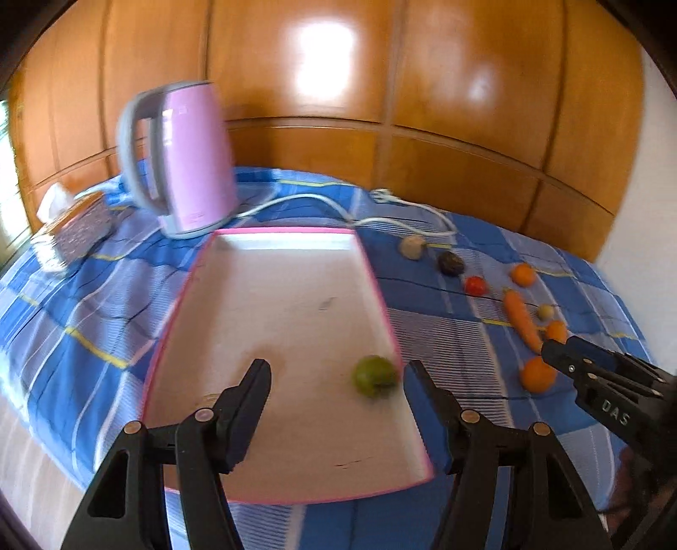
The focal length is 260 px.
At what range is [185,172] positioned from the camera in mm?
288

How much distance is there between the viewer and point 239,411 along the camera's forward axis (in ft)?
0.251

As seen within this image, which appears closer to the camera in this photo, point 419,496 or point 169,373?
point 419,496

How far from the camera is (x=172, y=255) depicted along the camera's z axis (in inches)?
12.52

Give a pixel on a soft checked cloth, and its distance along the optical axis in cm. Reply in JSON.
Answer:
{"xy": [457, 339], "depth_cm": 25.3}

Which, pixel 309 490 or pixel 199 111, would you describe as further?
pixel 199 111

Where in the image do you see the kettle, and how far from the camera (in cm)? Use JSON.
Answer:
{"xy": [186, 157], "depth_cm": 27.7}

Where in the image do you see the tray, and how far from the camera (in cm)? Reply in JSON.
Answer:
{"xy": [296, 296], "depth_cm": 27.2}

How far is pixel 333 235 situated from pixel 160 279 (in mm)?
235

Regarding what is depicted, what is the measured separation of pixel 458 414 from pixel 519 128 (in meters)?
0.601

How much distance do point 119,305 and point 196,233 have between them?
16.4cm

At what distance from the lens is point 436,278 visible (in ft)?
1.087

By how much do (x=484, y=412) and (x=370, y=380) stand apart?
0.114 metres

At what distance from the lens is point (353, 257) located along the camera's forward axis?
325 mm

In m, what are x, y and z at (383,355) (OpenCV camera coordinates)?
(0.041, 0.052, 0.218)

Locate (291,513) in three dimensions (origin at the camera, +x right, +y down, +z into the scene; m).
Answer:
(-0.029, 0.140, 0.121)

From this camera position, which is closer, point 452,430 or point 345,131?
point 452,430

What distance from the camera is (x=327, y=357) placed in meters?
0.219

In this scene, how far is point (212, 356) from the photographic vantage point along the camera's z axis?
0.667 feet

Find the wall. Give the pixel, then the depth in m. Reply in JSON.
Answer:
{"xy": [423, 85], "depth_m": 0.352}

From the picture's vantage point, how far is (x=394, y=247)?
365mm
